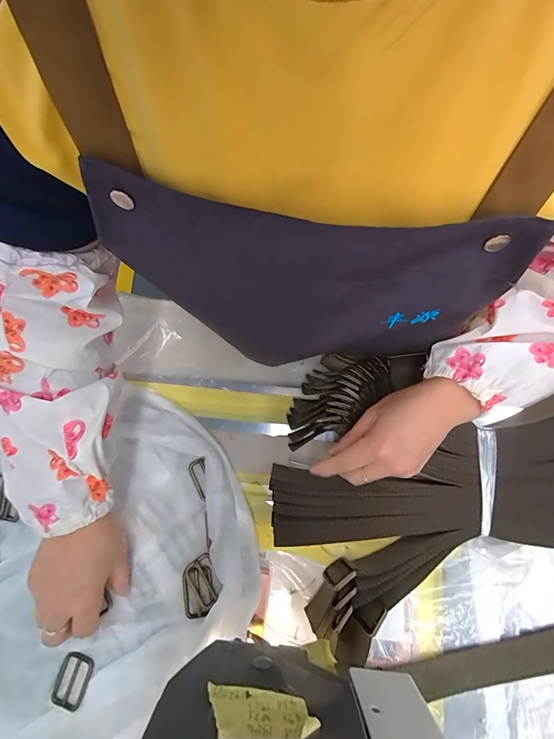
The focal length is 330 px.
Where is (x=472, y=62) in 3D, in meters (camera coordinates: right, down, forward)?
(0.077, -0.121, 0.132)

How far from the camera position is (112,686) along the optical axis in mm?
311

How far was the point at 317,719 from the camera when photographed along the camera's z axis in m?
0.168

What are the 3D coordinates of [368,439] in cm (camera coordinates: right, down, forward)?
(7.7, 5.9, 28.0)

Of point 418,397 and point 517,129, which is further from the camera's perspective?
point 418,397

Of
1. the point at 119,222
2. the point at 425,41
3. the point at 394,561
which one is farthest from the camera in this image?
the point at 394,561

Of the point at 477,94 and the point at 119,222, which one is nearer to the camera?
the point at 477,94

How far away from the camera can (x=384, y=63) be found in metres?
0.131

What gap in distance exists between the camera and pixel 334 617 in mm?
303

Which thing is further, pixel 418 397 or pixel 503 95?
pixel 418 397

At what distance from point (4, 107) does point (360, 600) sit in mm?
420

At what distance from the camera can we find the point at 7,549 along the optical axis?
0.330 metres

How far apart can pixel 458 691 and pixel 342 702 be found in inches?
9.47

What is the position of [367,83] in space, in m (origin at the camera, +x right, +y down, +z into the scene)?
(0.037, -0.117, 0.136)

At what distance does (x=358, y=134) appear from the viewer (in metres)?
0.148

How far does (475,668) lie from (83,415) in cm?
43.6

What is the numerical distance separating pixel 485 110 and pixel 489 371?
0.612 feet

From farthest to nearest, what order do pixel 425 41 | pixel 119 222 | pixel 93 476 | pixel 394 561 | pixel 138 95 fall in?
pixel 394 561 > pixel 93 476 > pixel 119 222 > pixel 138 95 > pixel 425 41

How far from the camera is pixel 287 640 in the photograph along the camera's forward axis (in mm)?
331

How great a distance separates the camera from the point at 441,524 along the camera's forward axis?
1.058ft

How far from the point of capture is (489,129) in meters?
0.148

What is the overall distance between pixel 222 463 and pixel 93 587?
145mm

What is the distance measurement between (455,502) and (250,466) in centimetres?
21.0
